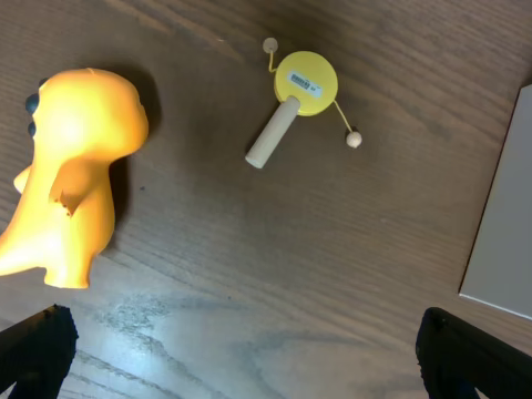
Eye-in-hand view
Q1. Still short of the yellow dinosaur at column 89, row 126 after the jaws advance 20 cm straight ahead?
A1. No.

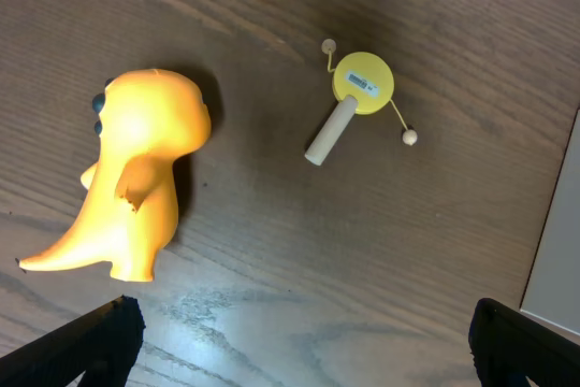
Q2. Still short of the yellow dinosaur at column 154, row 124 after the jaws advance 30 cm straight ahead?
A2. No.

